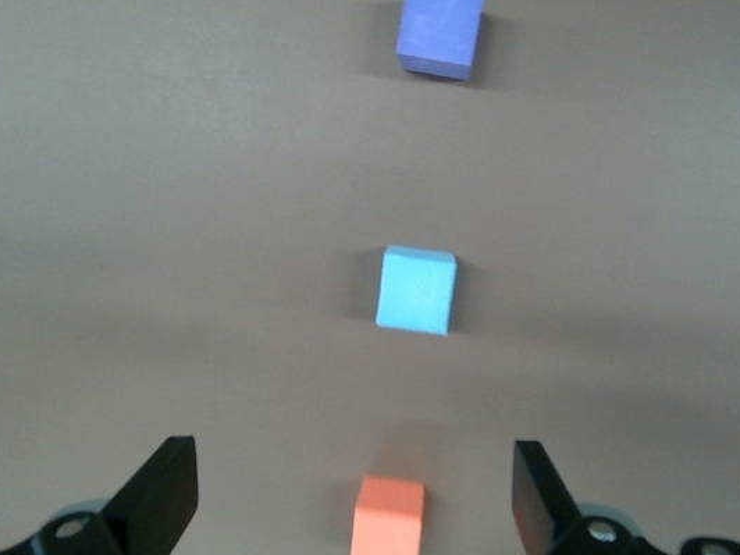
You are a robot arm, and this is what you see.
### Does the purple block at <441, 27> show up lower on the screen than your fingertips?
no

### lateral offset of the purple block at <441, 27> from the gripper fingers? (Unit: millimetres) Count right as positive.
49

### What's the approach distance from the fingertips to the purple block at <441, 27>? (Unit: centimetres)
28

